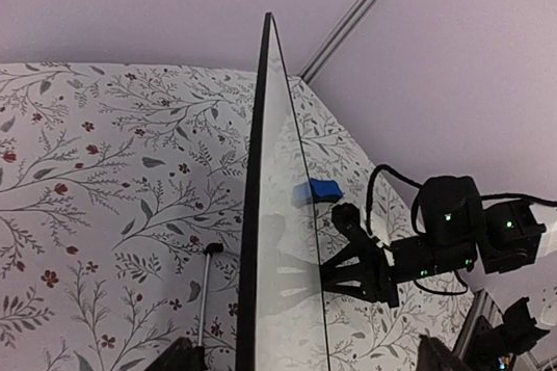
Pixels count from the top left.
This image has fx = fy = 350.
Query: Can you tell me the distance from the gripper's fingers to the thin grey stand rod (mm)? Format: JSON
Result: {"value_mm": 291}
